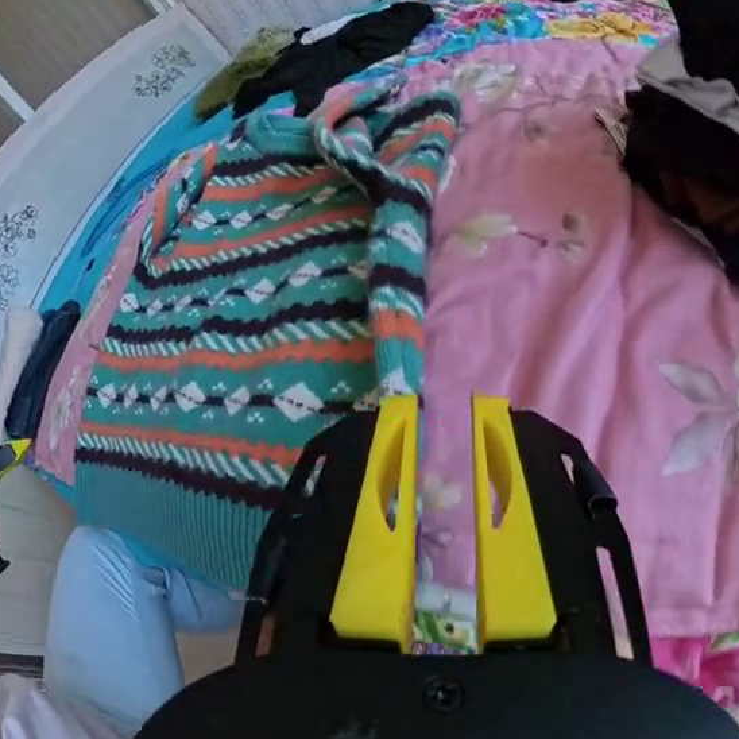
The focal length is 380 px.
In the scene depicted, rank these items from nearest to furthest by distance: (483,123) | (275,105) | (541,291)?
1. (541,291)
2. (483,123)
3. (275,105)

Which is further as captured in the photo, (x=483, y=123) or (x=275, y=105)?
(x=275, y=105)

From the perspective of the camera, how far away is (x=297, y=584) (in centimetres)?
6.6

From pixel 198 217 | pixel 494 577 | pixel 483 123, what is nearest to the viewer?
pixel 494 577

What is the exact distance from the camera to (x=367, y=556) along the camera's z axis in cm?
6.9

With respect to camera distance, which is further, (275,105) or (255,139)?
(275,105)

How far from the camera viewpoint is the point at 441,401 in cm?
28.5

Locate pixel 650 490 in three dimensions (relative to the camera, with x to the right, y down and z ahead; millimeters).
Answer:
(178, 77, 189)

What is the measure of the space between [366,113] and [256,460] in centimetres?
51.7

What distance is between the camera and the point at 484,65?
49.6cm

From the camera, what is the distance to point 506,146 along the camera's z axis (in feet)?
1.24

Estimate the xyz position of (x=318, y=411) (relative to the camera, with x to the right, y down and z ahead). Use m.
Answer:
(-0.044, 0.036, 0.327)

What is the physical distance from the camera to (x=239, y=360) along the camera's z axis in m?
0.40

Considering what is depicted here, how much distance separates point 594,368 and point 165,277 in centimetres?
60.2

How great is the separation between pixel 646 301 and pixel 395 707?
309mm

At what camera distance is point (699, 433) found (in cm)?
18.7

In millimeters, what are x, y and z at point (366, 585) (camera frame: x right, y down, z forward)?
(-2, 40, 64)

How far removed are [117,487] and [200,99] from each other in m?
1.33

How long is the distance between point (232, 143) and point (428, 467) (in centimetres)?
63.5

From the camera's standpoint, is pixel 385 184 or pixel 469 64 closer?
pixel 385 184

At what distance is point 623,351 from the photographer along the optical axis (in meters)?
0.23

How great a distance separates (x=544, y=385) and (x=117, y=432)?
1.685 feet

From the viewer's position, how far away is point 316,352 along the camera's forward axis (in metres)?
0.35
